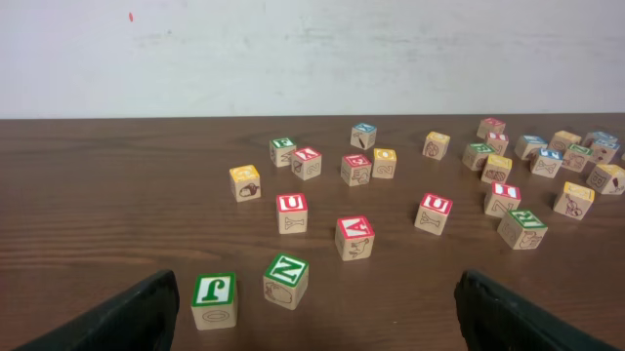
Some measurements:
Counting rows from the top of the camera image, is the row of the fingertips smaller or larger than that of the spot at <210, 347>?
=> The row number is smaller for the fingertips.
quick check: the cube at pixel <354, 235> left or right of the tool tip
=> For the cube at pixel <354, 235>, it's right.
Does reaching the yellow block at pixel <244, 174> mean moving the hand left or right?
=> I'd say left.
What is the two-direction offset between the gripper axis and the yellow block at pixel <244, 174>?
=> It's 3.3 inches left and 3.6 inches down.
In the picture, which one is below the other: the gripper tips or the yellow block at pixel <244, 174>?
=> The gripper tips appear below the yellow block at pixel <244, 174> in the picture.
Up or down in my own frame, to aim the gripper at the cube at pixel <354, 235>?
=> The gripper should go down.
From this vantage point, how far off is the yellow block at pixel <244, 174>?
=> The depth is 14.8 inches.
